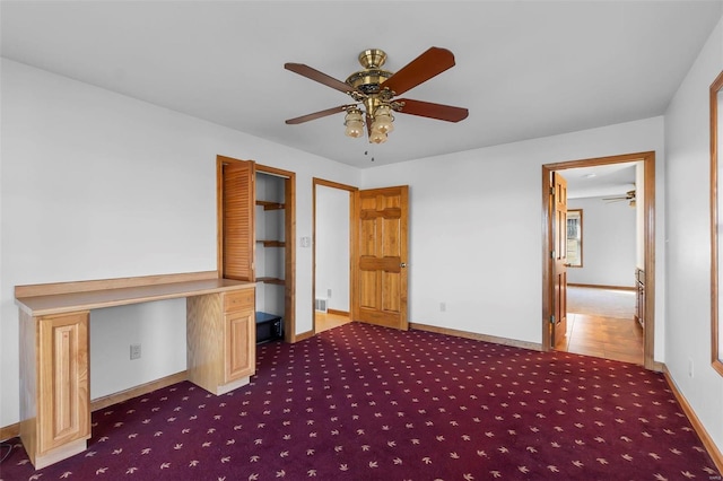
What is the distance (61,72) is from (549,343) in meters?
5.13

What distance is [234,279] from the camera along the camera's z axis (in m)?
3.41

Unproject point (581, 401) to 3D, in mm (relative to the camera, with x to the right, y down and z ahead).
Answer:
(1740, 1274, 2736)

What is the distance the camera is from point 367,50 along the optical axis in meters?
2.12

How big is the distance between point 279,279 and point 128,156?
2448 mm

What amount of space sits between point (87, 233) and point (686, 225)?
4463 mm

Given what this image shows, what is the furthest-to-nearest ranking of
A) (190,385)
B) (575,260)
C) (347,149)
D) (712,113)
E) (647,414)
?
(575,260), (347,149), (190,385), (647,414), (712,113)

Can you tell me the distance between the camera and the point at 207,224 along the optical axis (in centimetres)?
338

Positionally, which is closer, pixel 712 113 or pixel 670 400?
pixel 712 113

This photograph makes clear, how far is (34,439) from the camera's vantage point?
6.46 feet

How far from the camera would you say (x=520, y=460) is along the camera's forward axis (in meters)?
2.01

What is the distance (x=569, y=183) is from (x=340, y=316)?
521 cm

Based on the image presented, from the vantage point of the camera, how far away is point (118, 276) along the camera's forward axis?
2766 millimetres

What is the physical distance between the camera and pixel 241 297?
3.00 meters

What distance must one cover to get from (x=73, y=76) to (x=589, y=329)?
21.0 ft

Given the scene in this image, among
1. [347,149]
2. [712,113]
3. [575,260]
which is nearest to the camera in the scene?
[712,113]

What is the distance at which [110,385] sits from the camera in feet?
8.93

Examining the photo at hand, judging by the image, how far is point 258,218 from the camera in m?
4.98

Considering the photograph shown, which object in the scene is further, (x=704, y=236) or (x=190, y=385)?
(x=190, y=385)

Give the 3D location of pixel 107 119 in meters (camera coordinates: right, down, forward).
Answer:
(-2.00, -0.96, 2.72)

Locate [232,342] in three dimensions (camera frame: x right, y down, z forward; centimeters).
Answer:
(-109, 86, 292)

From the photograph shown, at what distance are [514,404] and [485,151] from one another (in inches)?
117

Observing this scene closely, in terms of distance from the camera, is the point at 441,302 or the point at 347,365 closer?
the point at 347,365
